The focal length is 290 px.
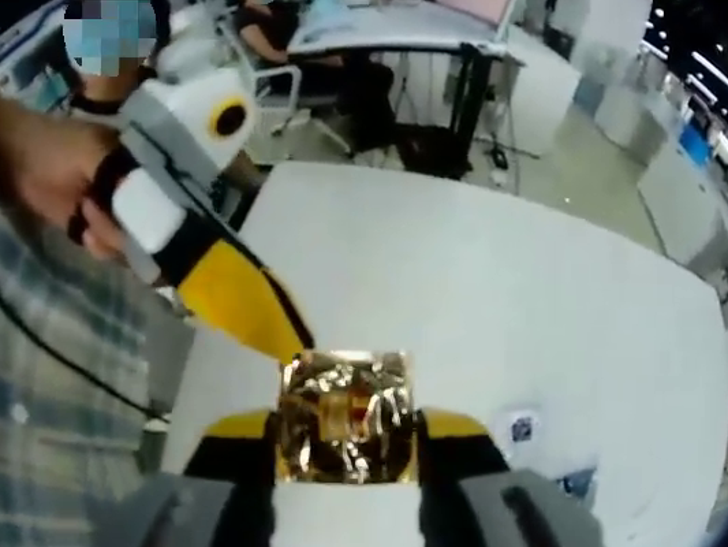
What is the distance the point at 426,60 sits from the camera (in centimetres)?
122.7

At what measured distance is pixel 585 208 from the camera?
56.24 inches

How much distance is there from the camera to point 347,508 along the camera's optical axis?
0.18 m

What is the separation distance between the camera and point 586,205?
4.737 feet

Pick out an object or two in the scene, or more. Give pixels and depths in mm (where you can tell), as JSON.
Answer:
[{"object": "card", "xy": [521, 427], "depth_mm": 211}, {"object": "white table", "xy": [525, 301], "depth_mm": 277}, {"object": "desk", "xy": [388, 34]}]

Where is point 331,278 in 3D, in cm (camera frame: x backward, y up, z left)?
(-28.4, -0.5, 3.3)

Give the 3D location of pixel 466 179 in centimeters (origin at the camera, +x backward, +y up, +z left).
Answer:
(-145.1, 51.8, -56.8)

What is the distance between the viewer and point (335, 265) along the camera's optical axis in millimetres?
291

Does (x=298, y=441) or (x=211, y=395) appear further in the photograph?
(x=211, y=395)

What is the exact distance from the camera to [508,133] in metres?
1.52

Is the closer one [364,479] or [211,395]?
[364,479]

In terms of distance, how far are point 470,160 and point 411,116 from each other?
1.480 ft

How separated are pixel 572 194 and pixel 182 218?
2084 millimetres

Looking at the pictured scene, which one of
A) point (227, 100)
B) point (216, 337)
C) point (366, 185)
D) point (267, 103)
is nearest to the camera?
point (227, 100)

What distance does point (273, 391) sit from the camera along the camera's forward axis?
0.23 m

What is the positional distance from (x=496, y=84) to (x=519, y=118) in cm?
28.6

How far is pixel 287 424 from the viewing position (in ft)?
0.33

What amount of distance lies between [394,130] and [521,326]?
4.668ft
